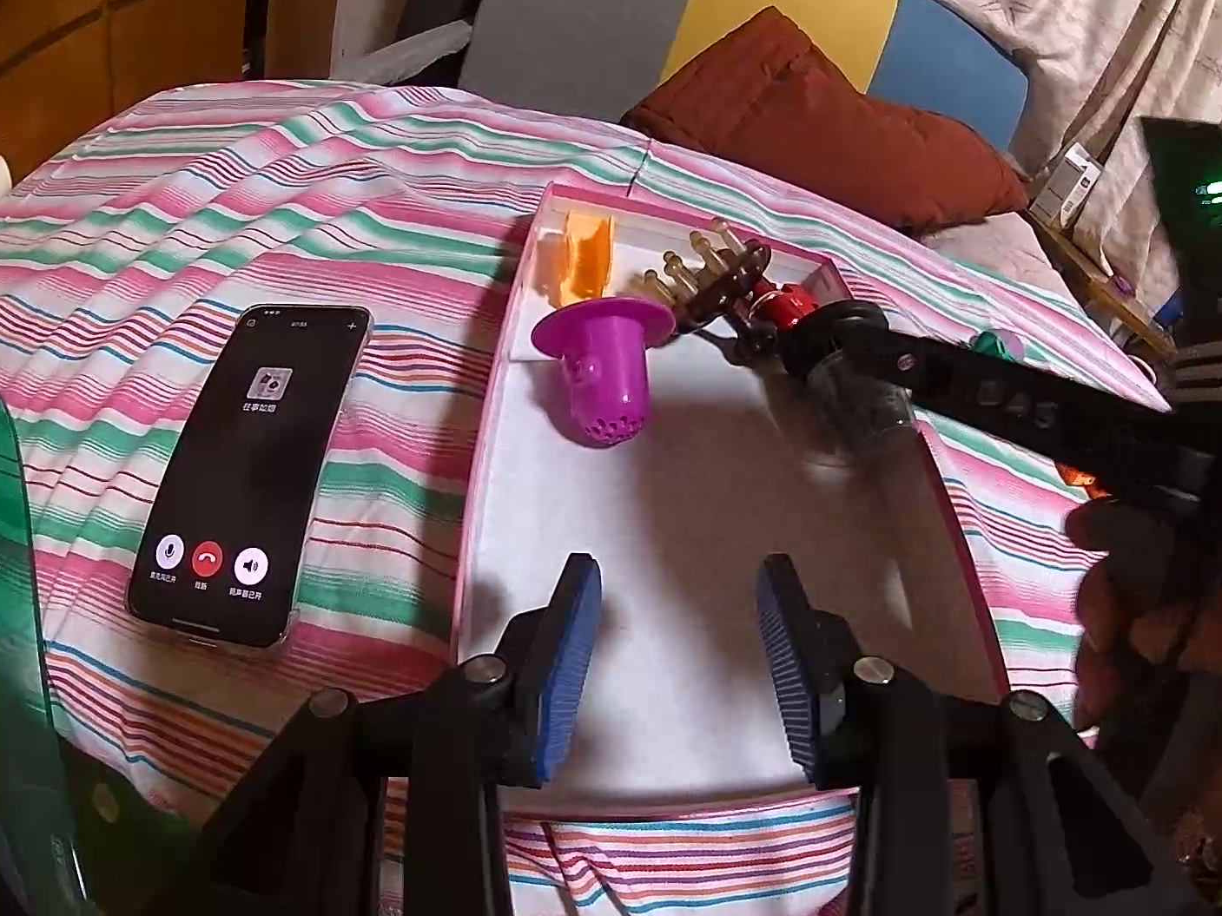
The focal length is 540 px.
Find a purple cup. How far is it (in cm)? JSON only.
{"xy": [600, 338], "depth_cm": 18.8}
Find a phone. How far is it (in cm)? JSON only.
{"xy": [238, 584], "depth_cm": 11.8}
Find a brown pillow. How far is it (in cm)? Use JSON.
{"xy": [764, 102], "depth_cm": 51.6}
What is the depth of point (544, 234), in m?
0.282
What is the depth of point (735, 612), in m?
0.175
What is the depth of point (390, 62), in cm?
51.8
